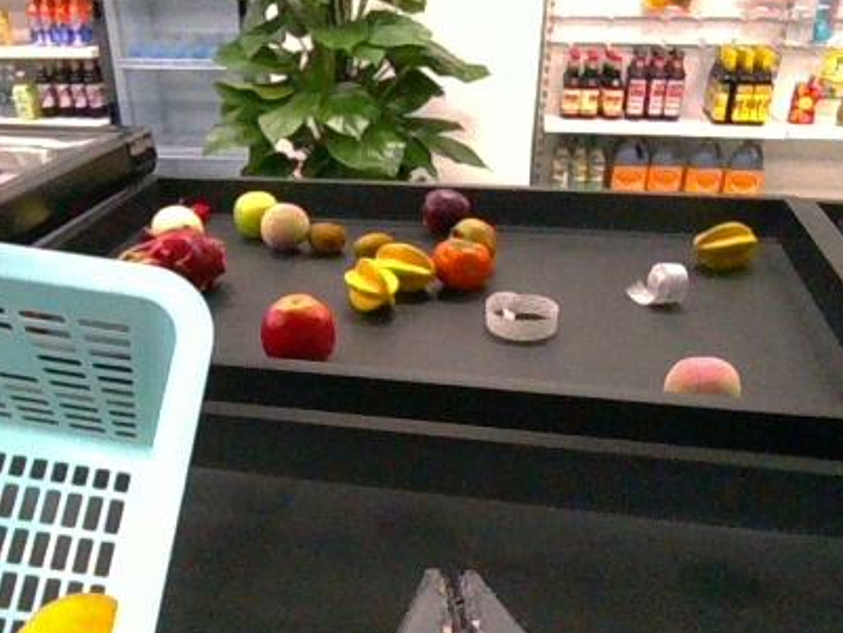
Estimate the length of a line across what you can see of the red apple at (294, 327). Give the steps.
Actual span ~ 9.3 cm
Edge pixels: (261, 327), (335, 327)
Span in the image = 335 - 261 = 74 px
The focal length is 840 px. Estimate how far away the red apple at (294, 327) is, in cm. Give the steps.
Depth = focal length * actual span / span in the image = 840 * 9.3 / 74 = 105.6 cm
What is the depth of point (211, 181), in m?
1.621
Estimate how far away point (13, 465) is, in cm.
55.0
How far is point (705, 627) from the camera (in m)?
0.672
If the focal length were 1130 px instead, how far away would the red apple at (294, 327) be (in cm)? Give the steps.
Depth = focal length * actual span / span in the image = 1130 * 9.3 / 74 = 142.0 cm
